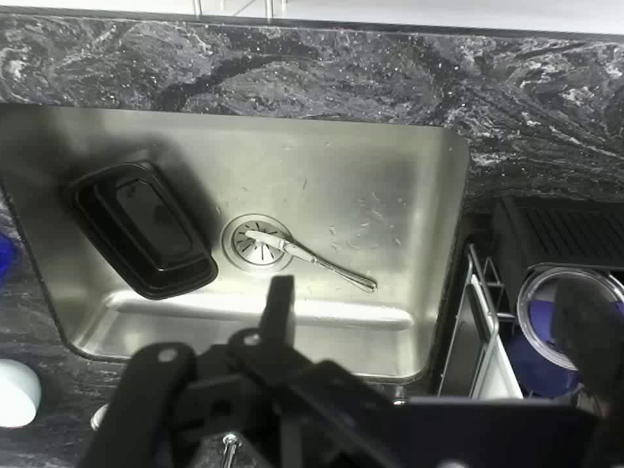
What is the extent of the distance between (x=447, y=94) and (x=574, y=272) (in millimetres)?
198

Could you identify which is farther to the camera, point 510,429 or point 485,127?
point 485,127

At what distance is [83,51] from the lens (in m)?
0.463

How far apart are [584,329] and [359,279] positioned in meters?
0.639

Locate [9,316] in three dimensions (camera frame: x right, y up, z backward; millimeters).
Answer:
(-418, -115, -686)

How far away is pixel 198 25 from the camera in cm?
43.7

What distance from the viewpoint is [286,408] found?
0.096 m

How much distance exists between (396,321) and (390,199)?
215 mm

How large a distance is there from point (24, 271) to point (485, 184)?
0.581 meters

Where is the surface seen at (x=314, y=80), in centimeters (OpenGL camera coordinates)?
(0.2, 14.5, -45.3)

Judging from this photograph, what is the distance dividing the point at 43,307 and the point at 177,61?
41.6 cm

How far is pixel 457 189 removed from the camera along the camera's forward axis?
53.7cm

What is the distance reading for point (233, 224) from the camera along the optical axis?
751 mm

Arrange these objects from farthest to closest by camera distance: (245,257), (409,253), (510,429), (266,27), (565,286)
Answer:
(245,257) > (409,253) > (266,27) > (565,286) > (510,429)

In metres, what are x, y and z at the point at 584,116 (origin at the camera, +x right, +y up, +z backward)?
(0.261, 0.113, -0.444)

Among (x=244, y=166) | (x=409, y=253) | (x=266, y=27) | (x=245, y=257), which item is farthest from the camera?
(x=245, y=257)

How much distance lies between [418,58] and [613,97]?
187 mm

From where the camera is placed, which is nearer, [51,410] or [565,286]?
[565,286]

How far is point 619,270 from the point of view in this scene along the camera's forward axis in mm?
359

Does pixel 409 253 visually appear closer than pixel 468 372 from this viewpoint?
No

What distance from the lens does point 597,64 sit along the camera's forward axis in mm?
418

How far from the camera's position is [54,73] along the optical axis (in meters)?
0.478

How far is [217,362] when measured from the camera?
0.377ft
